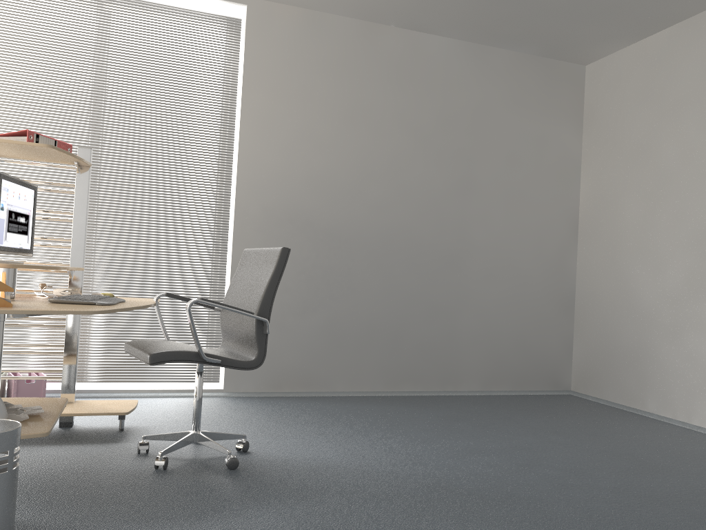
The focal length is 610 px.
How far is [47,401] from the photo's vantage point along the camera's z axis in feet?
9.01

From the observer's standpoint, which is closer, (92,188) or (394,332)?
(92,188)

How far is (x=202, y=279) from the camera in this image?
14.9 feet

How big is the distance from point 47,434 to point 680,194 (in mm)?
4360

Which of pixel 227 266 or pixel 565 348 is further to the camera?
pixel 565 348

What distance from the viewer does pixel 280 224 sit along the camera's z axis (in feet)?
15.3

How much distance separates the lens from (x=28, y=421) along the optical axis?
93.6 inches

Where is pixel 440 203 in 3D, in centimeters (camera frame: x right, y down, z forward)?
(73, -52, 511)

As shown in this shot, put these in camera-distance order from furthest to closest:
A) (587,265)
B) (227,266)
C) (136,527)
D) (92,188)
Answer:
(587,265)
(227,266)
(92,188)
(136,527)

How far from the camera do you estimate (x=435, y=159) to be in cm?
509

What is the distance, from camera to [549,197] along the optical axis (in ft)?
17.9

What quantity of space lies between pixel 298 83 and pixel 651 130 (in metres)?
2.80

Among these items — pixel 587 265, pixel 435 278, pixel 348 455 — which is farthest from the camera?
pixel 587 265

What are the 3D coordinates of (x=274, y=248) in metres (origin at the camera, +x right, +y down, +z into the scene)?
(-0.40, -0.08, 3.06)

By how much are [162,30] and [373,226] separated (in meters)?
2.14

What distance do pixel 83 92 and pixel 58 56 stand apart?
11.1 inches

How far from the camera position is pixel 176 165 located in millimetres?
4485

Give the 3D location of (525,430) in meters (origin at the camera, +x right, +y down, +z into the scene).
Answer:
(1.11, 1.07, 3.94)

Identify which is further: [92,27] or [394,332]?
[394,332]

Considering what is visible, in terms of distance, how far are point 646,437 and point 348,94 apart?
128 inches

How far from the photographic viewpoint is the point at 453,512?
244cm

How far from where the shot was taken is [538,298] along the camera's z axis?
17.8ft

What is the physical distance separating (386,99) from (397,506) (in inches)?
134
